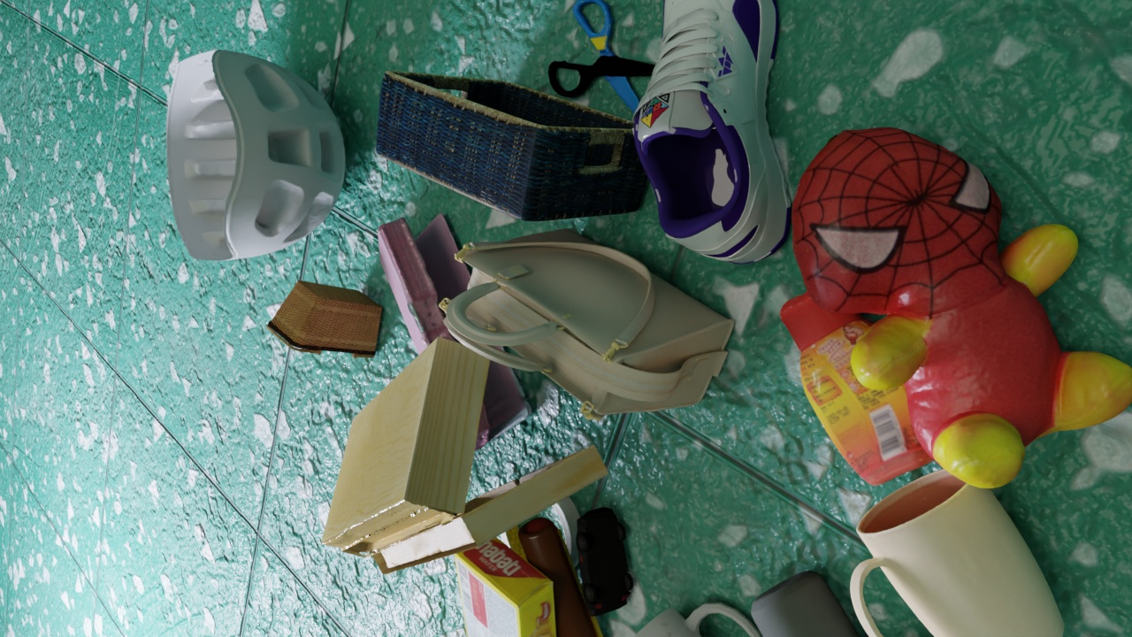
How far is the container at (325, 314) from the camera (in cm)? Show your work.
Edge pixels: (268, 322), (378, 341)
Real span: about 12.2 cm
Span in pixels = sqrt((378 - 268)^2 + (341 - 322)^2) = 112 px
Focal length: about 810 px
Depth = focal length * real span / span in pixels = 810 * 12.2 / 112 = 88.2 cm
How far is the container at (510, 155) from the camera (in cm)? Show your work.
Edge pixels: (378, 105), (647, 191)
Real span: about 22.8 cm
Span in pixels = sqrt((647 - 378)^2 + (191 - 105)^2) = 282 px
Depth = focal length * real span / span in pixels = 810 * 22.8 / 282 = 65.5 cm
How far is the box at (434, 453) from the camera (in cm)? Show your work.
Edge pixels: (322, 541), (486, 377)
Real span: about 19.2 cm
Span in pixels = sqrt((486 - 322)^2 + (541 - 377)^2) = 232 px
Depth = focal length * real span / span in pixels = 810 * 19.2 / 232 = 67.0 cm
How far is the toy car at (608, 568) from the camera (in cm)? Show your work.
Edge pixels: (596, 508), (611, 611)
Real span: about 9.1 cm
Span in pixels = sqrt((611 - 596)^2 + (611 - 508)^2) = 104 px
Depth = focal length * real span / span in pixels = 810 * 9.1 / 104 = 70.9 cm
